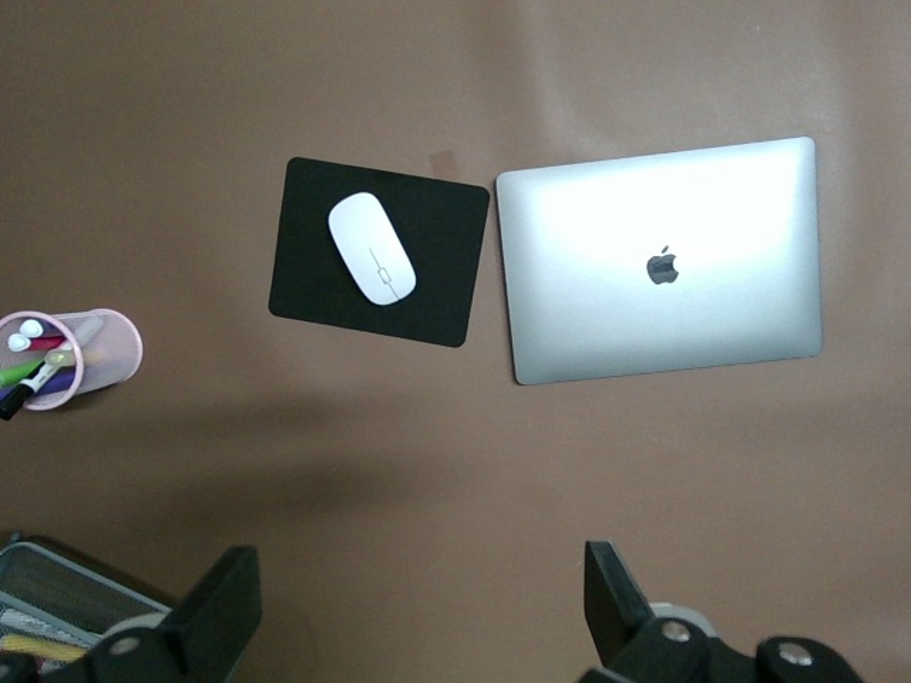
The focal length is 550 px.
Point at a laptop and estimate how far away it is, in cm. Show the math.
Location: (662, 262)
Opposite edges: (506, 277), (818, 245)
Size in the image = sqrt((818 - 506)^2 + (277 - 245)^2) = 314 px
Actual size: about 30.1 cm
Depth = focal length * actual size / size in the image = 550 * 30.1 / 314 = 52.7 cm
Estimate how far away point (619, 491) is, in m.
0.574
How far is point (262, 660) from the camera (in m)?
0.622
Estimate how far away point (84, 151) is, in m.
0.560
